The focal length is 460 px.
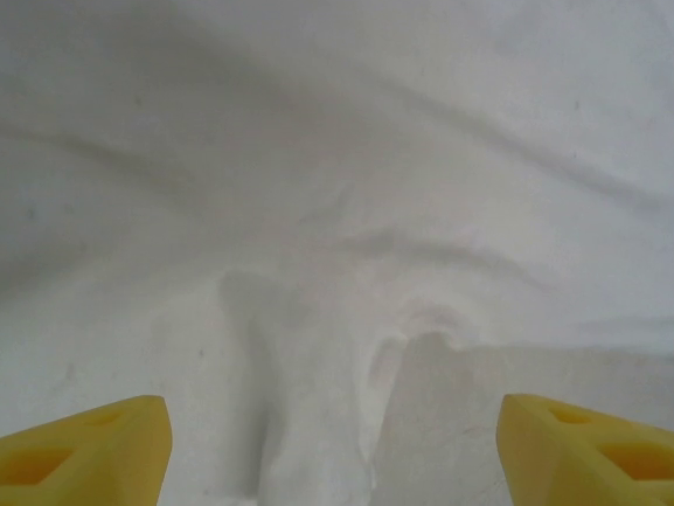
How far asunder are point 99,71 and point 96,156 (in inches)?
0.86

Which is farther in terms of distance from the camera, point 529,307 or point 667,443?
point 529,307

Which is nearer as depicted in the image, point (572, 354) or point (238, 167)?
point (238, 167)

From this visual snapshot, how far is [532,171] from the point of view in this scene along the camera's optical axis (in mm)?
192

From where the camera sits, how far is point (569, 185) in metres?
0.204

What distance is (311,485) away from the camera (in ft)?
0.577

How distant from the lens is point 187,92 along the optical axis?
0.418 feet

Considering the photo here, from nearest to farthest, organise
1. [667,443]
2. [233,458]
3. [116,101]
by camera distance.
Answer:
[667,443], [116,101], [233,458]

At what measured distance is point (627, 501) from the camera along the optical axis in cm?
5.7

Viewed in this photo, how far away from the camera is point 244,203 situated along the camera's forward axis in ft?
0.458

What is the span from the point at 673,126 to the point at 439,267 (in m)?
0.155

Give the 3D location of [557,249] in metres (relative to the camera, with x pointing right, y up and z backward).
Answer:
(0.100, 0.002, -0.208)

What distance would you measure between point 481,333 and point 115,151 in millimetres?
154

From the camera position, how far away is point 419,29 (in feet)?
0.511

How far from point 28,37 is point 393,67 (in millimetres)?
105

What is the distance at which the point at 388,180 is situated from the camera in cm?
16.0

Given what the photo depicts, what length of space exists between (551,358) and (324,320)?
12.5cm

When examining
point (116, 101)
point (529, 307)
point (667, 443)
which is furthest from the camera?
point (529, 307)

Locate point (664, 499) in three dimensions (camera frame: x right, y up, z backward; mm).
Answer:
(41, -31, -58)

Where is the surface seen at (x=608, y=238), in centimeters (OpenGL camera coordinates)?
(13.2, 0.7, -22.3)

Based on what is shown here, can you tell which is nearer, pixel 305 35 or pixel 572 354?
pixel 305 35

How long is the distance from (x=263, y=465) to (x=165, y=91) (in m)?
0.129

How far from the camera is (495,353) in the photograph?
7.92 inches
